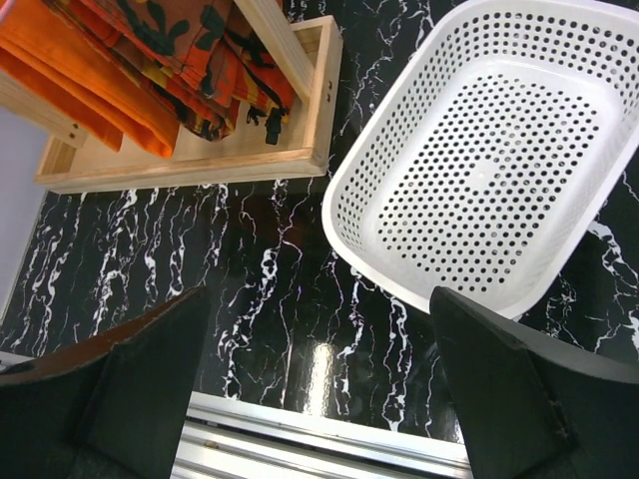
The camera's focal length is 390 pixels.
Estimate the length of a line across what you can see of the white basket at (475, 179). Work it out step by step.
True size ~ 24.6 cm
Edge pixels: (398, 79), (599, 208)
Size in pixels = sqrt((599 - 398)**2 + (208 - 79)**2) = 239 px
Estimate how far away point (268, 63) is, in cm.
47.7
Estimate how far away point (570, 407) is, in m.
0.065
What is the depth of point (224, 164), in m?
0.560
